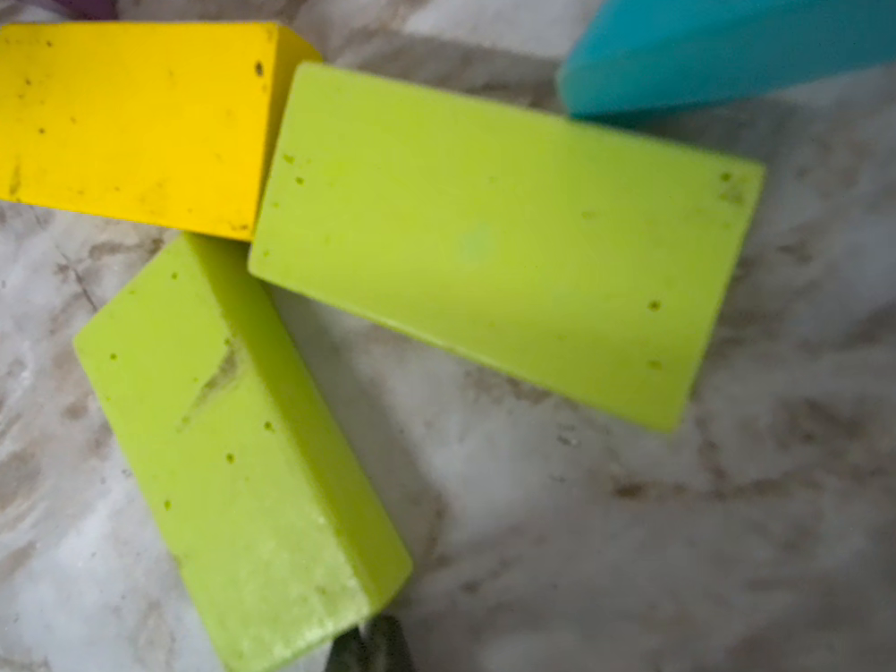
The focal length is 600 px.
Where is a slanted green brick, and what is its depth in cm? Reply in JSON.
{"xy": [238, 453], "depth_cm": 8.9}
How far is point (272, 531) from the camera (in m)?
0.087
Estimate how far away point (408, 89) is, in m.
0.078
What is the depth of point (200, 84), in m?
0.091
